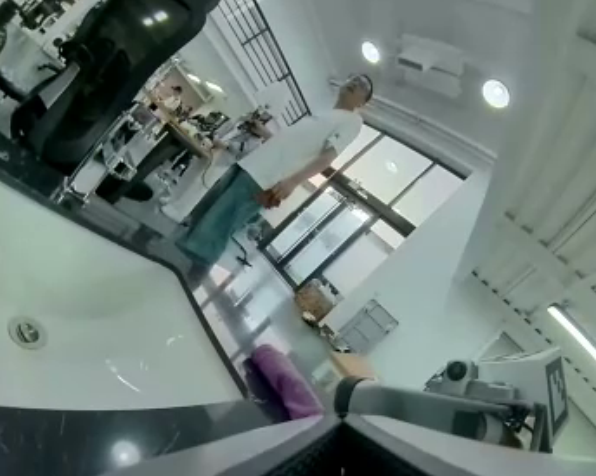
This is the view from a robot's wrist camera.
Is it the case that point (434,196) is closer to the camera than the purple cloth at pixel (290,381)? Nope.
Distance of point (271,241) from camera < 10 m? Yep.
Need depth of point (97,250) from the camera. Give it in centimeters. Around 34.8 cm.
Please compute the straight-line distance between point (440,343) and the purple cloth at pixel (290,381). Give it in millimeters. About 4058 mm apart.
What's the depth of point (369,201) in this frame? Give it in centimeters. That's 544.3 cm.
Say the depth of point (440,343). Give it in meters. That's 3.457 m.
